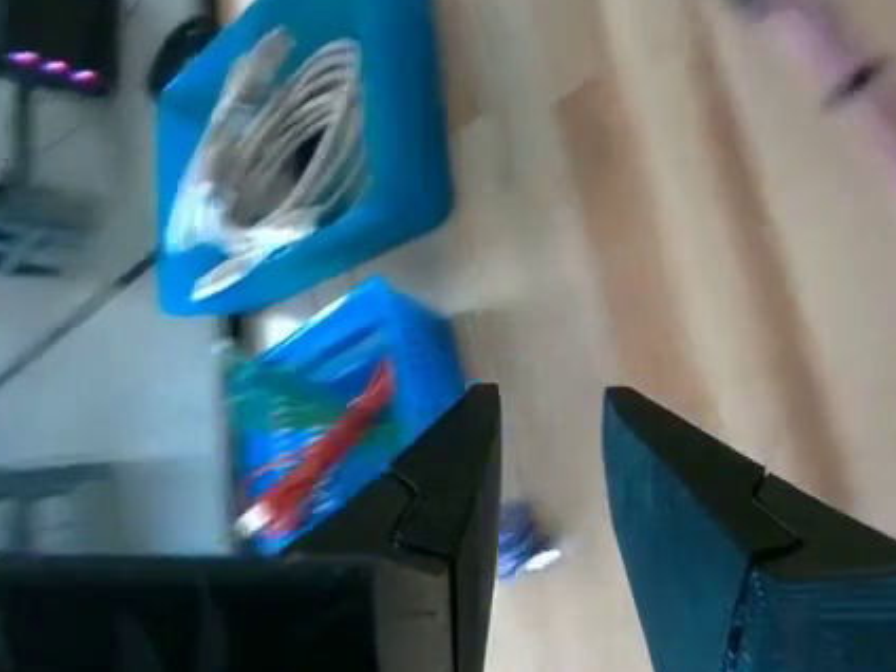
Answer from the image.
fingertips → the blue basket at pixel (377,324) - 0.275 m
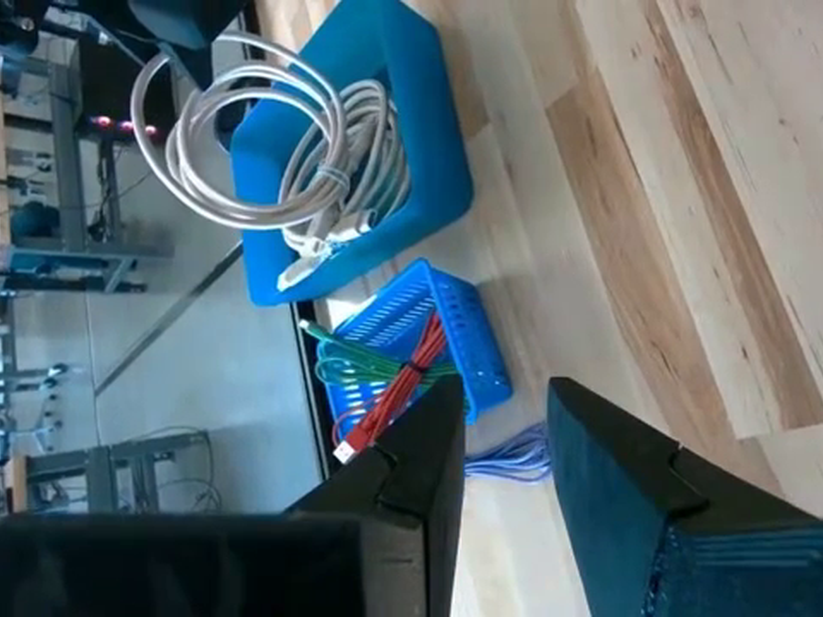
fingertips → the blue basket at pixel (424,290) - 0.284 m
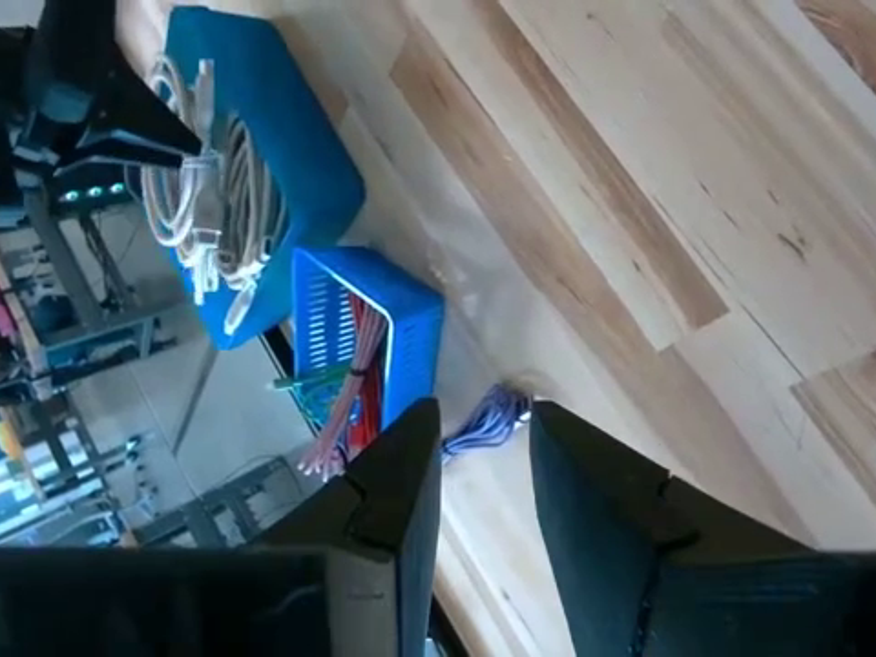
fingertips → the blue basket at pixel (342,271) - 0.299 m
